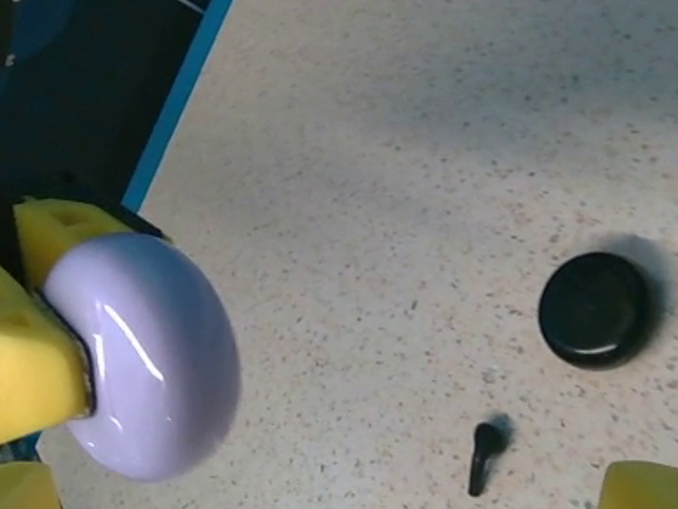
Work out how far the black earbud near [487, 454] is from the camera's viewpoint. Give it in mm. No need to be exact. Spell it out.
Three hundred one millimetres.
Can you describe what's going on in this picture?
A yellow gripper holds a glossy lilac rounded object above a speckled pale surface, where a round black case and a small black earbud lie.
How long would a straight line from the point at [243, 208] to the point at [220, 196] be? Give it in mm. No need to be exact. Spell it out.
Forty-two millimetres.
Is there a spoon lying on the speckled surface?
No, there isn't.
What's the camera's distance to the point at [216, 33]? Give it in mm. No need to be exact. Spell it out.
Seven hundred millimetres.
Camera distance of the shut black round case near [596, 311]? Give it in mm. No need to be exact. Spell it out.
Two hundred seventy-five millimetres.
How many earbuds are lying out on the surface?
Just one.
